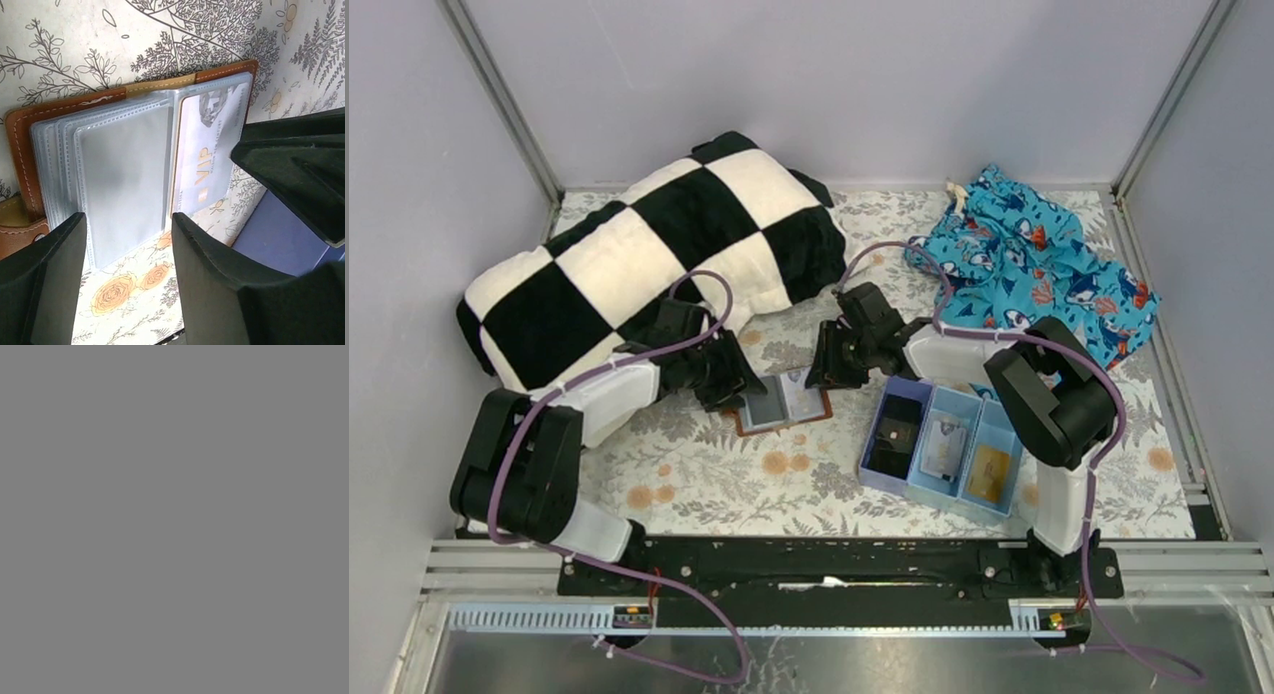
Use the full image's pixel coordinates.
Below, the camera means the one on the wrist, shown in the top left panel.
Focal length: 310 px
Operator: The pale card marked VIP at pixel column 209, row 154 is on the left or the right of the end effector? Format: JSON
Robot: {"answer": "right"}
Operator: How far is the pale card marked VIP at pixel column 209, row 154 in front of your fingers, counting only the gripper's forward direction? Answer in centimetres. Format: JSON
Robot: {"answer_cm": 5.6}
